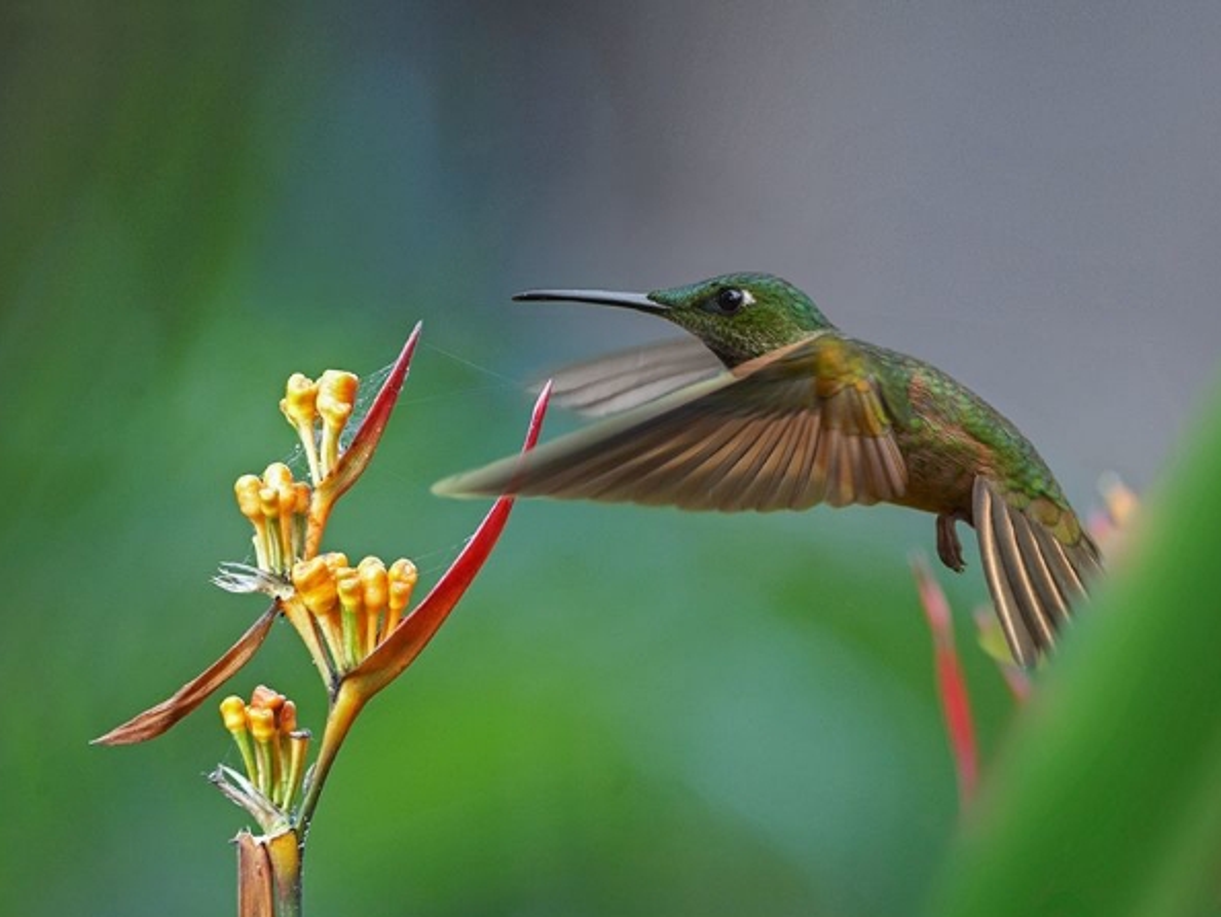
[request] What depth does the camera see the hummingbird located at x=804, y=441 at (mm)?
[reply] 451 mm.
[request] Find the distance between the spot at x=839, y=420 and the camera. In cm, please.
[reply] 46.1 cm.
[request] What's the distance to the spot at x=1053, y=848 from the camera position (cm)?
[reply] 24.5 cm.
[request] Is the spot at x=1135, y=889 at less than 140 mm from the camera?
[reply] No.
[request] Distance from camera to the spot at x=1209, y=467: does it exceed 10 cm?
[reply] Yes.
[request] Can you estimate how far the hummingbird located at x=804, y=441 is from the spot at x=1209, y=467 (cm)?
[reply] 21.2 cm.
